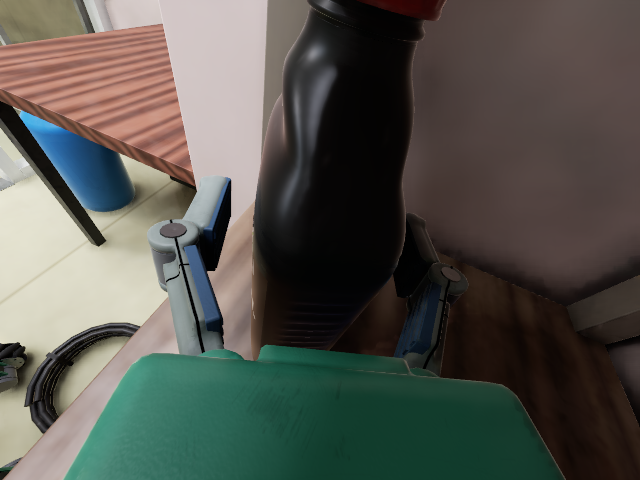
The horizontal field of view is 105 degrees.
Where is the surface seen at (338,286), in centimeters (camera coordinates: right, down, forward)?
(0.6, 1.5, 8.1)

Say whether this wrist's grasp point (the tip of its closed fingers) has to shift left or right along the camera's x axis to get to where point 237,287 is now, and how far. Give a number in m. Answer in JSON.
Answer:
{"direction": "left", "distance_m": 0.074}

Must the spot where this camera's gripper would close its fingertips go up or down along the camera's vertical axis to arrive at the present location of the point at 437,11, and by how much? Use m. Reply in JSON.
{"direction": "up", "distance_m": 0.050}

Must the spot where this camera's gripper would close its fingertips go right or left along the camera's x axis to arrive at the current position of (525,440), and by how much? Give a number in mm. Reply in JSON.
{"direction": "right", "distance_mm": 36}

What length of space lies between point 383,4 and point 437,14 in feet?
0.06

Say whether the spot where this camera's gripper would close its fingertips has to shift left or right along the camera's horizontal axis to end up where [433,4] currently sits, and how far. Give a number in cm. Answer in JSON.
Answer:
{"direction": "right", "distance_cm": 3.0}

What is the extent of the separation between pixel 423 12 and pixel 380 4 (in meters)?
0.01

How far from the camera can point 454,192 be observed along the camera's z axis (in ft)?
0.91

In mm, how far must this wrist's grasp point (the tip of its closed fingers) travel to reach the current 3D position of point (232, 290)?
136

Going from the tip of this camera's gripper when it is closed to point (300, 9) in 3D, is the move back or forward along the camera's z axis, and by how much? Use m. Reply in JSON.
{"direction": "forward", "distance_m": 0.043}

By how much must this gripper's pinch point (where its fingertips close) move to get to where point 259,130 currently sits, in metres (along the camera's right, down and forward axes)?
(-0.073, -0.127, 0.182)

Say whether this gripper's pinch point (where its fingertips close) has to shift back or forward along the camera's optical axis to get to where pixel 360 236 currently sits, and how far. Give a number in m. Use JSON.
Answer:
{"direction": "back", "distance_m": 0.053}

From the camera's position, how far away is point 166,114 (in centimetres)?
61.8

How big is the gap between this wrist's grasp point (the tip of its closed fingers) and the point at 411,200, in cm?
21.2

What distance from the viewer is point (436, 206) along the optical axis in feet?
0.97

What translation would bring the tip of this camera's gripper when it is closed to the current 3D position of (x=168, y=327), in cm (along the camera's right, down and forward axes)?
(-11.7, 7.8, 6.8)

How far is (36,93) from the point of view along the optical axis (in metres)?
0.56

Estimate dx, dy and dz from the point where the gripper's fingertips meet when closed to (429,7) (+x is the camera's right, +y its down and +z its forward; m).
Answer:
(0.029, -0.048, -0.066)

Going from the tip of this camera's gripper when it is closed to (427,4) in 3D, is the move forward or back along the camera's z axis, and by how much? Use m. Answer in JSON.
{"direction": "back", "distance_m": 0.067}
